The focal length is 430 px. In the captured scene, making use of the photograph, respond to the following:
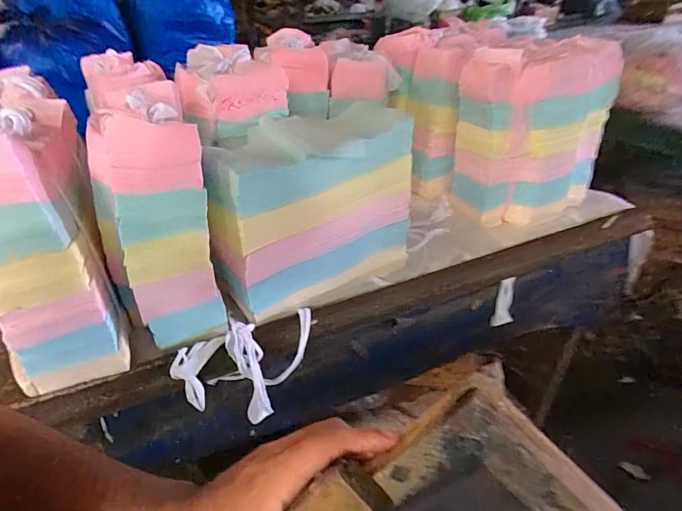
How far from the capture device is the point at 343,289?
0.764 m

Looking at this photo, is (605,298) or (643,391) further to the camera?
(643,391)

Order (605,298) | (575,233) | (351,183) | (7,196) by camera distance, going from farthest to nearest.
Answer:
(605,298), (575,233), (351,183), (7,196)

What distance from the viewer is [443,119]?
102.6 cm

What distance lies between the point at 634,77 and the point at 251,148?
1837 millimetres

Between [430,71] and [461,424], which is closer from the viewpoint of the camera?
[461,424]

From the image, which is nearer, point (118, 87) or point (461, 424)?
point (461, 424)

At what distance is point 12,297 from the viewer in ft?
1.535

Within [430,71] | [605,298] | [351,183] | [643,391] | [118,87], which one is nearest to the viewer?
[351,183]

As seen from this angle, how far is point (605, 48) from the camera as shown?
0.894 meters

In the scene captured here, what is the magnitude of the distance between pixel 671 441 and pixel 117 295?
2308 millimetres

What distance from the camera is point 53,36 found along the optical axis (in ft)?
4.223

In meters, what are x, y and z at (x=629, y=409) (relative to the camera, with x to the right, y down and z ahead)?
(1.262, 0.682, 2.063)

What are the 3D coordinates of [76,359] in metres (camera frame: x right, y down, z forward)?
(-0.355, 0.139, 0.546)

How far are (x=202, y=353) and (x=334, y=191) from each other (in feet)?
1.028

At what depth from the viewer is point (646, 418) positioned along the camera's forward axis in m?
2.041

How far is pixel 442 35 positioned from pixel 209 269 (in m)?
0.891

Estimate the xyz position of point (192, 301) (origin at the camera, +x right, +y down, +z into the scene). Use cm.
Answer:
(-21.4, 6.6, 59.9)

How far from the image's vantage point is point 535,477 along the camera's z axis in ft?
0.782

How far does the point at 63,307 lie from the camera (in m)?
0.504

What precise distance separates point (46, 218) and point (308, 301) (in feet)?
1.315

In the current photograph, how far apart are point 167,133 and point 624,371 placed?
2.340 m

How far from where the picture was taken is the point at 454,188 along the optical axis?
1.019 meters
